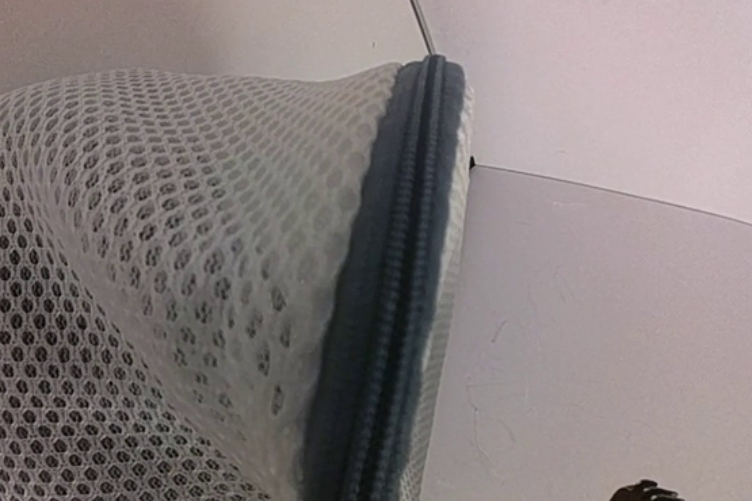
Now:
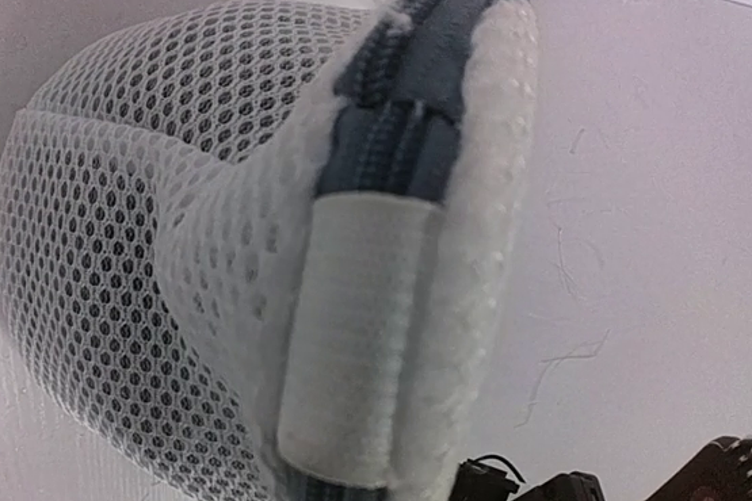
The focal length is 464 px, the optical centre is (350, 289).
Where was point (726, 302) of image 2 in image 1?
[630, 472]
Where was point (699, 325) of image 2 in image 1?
[604, 493]
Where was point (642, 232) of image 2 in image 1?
[553, 413]
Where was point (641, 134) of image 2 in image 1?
[557, 325]
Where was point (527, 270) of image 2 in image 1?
[444, 445]
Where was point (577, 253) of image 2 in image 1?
[491, 432]
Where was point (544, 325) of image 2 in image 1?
[456, 494]
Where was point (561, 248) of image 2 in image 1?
[476, 427]
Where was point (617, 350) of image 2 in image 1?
out of view
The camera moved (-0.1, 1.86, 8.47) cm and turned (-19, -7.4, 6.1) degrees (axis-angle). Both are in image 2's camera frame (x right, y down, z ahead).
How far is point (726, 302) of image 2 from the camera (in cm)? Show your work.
Same point in image 1: (630, 472)
Lens distortion: too large to triangulate
Depth by eye ≈ 53.8 cm
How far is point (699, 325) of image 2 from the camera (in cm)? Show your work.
Same point in image 1: (604, 493)
Lens distortion: too large to triangulate
Depth by eye ≈ 56.3 cm
